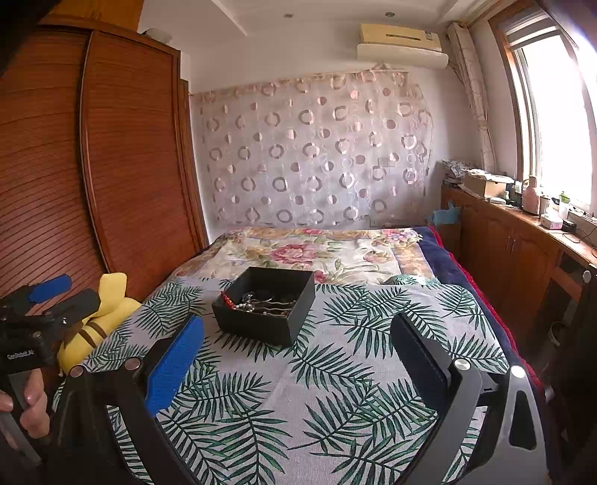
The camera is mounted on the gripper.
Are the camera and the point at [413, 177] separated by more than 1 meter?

yes

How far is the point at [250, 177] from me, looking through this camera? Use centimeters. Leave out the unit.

217.0

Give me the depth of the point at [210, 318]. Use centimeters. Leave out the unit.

38.2

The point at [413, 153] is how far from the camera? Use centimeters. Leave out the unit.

180.3

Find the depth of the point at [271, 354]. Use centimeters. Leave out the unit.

29.9

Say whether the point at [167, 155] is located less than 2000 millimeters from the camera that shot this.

yes

